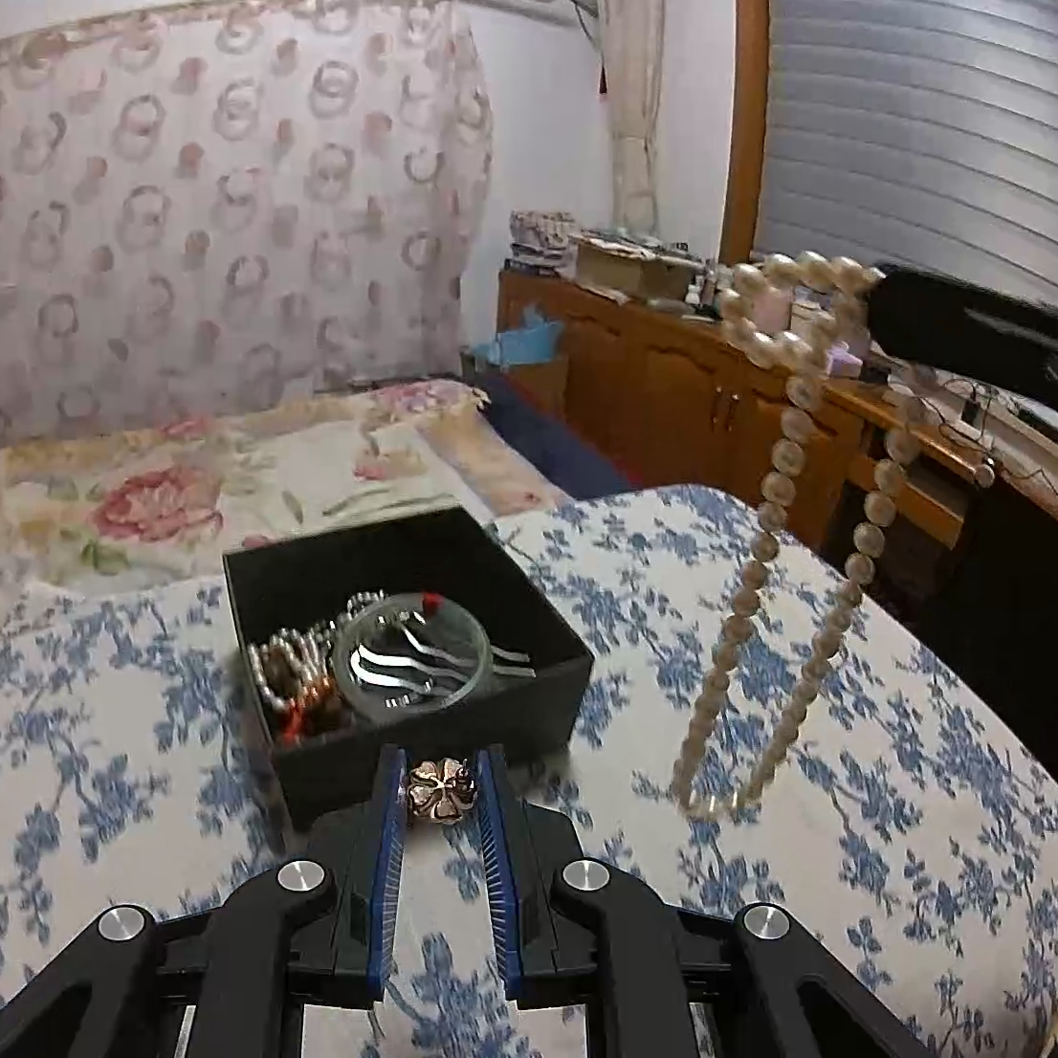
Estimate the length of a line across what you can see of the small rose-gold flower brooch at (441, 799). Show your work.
Actual span ≈ 1.5 cm
Endpoints: (441, 760), (441, 824)
Apparent span = 824 - 760 = 64 px
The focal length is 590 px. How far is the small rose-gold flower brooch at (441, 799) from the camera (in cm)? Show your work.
Depth = focal length * actual span / apparent span = 590 * 1.5 / 64 = 13.8 cm
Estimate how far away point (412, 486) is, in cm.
103.1
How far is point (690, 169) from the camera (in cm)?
148.0
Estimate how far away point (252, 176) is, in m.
1.427
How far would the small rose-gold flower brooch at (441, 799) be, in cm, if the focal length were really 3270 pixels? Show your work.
Depth = focal length * actual span / apparent span = 3270 * 1.5 / 64 = 76.6 cm
